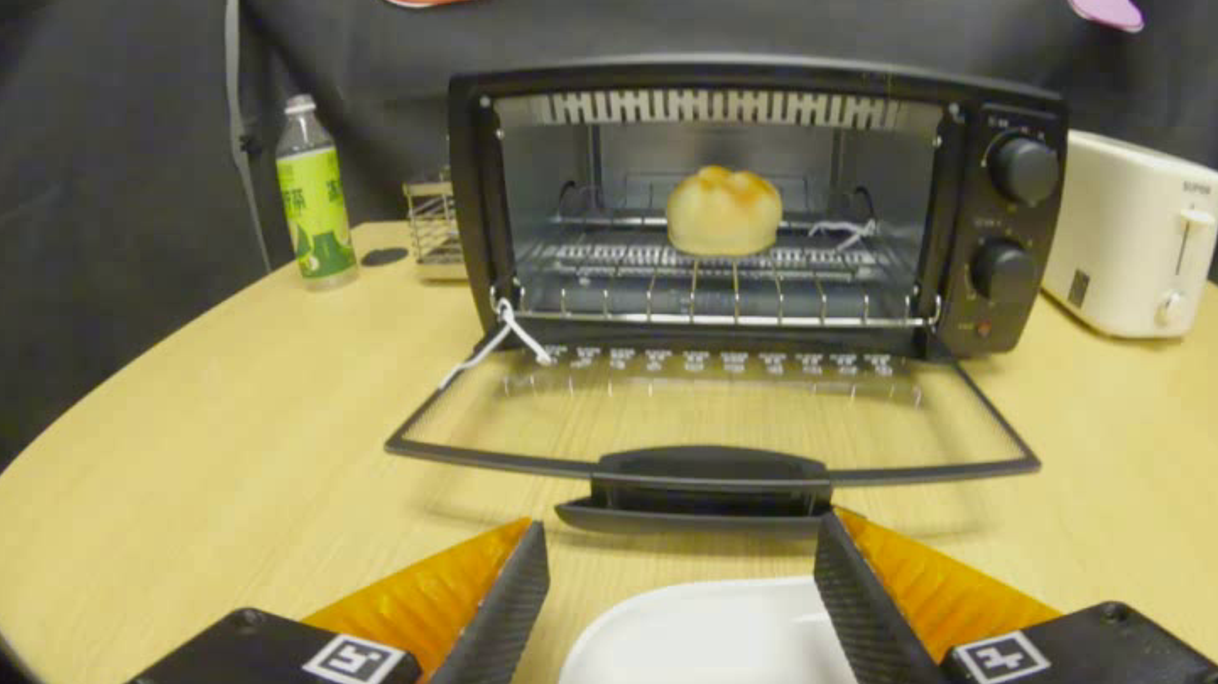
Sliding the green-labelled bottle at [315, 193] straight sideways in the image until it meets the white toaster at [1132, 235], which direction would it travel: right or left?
right
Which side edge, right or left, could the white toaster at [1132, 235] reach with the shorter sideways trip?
right
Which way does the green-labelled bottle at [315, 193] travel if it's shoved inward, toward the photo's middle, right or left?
right
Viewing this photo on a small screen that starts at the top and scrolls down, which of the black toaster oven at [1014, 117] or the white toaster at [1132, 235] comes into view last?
the white toaster
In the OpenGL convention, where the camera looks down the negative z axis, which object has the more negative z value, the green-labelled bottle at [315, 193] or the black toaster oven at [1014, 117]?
the green-labelled bottle
